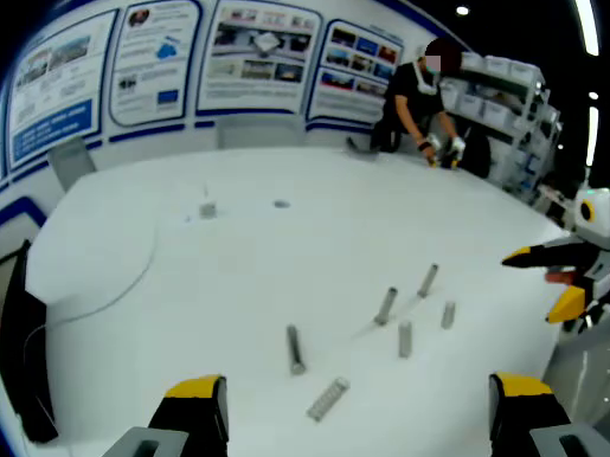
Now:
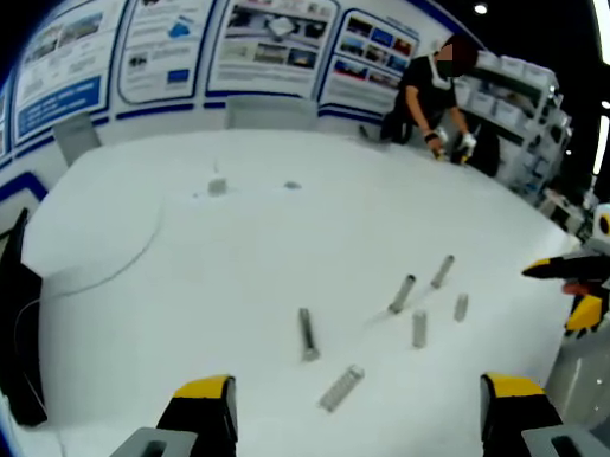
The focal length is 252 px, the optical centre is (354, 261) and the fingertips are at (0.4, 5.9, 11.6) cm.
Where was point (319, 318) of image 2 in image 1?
[306, 333]
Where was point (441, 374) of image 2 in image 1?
[428, 381]
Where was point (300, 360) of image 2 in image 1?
[289, 374]
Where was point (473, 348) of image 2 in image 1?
[462, 353]
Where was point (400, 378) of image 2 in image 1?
[387, 387]
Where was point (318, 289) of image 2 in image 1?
[305, 305]
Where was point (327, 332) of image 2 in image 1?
[314, 346]
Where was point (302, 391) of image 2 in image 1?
[292, 402]
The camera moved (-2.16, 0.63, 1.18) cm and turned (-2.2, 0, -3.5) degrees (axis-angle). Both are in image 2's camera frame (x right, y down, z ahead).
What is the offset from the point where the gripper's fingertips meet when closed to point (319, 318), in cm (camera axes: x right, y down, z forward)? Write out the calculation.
Same point in image 1: (306, 333)
Lens distortion: too large to triangulate
Estimated depth ≈ 27.8 cm
Right of the camera ≈ -4.0 cm
Down from the camera ≈ 6.5 cm
Offset = (right, down, depth) - fingertips = (-4.0, 6.5, 27.8) - (0.4, 5.9, 11.6) = (-4.4, 0.6, 16.2) cm
Is that point where the fingertips would close? no
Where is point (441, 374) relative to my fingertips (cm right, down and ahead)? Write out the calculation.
Same point in image 1: (428, 381)
Lens distortion: too large to triangulate
Estimated depth ≈ 25.7 cm
Right of the camera ≈ 9.9 cm
Down from the camera ≈ 13.0 cm
Offset = (right, down, depth) - fingertips = (9.9, 13.0, 25.7) - (0.4, 5.9, 11.6) = (9.5, 7.1, 14.1) cm
Is that point where the fingertips would close? no
